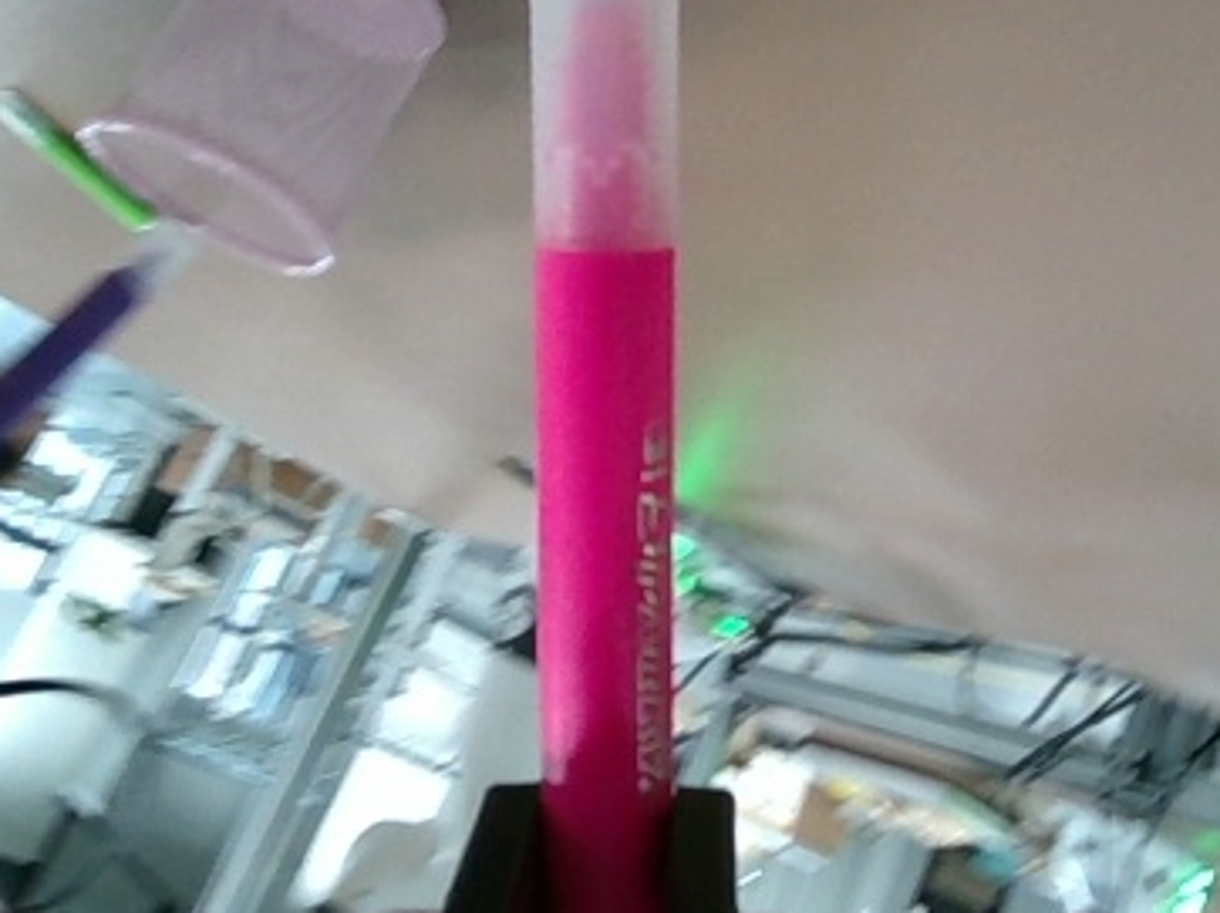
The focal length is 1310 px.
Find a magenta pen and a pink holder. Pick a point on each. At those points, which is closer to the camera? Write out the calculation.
Magenta pen: at (601, 557), depth ≈ 13.6 cm
Pink holder: at (281, 82), depth ≈ 42.2 cm
Depths: 13.6 < 42.2
Answer: magenta pen
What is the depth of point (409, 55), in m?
0.458
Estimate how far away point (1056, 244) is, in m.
0.434
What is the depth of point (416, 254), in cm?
70.6
